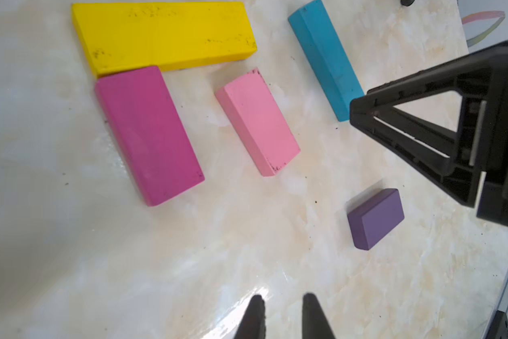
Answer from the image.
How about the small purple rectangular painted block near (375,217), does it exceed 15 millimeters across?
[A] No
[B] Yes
B
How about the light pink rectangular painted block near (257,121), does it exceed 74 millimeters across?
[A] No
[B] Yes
A
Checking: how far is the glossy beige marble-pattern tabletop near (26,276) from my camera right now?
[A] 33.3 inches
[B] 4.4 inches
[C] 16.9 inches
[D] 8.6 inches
B
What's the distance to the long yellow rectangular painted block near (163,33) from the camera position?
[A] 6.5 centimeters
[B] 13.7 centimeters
B
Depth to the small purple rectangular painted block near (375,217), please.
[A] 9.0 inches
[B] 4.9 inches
A
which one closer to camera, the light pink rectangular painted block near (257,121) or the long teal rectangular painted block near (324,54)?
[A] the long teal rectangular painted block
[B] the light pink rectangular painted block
B
